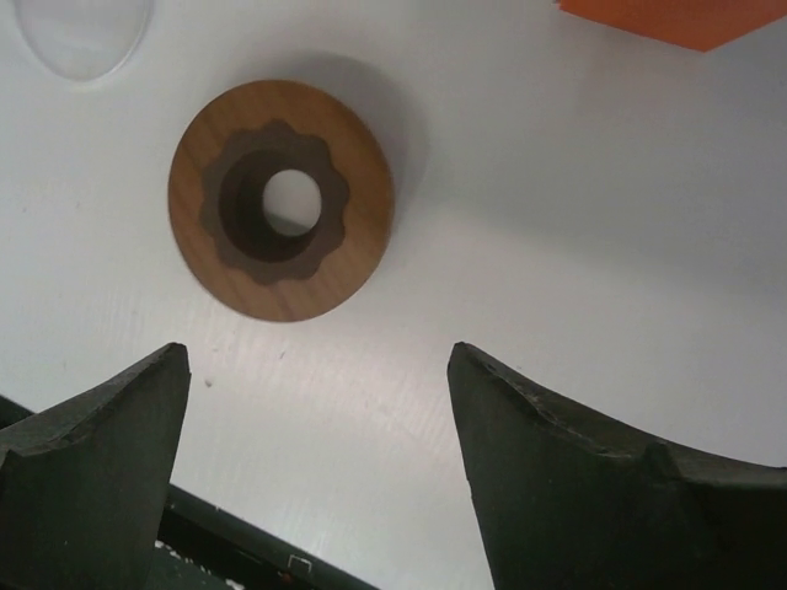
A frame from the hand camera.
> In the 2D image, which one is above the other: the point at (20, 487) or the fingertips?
The fingertips
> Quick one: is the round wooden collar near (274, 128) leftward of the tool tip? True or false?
True
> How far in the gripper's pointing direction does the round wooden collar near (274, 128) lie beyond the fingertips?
Approximately 10.4 centimetres
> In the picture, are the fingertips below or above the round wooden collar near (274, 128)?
Below
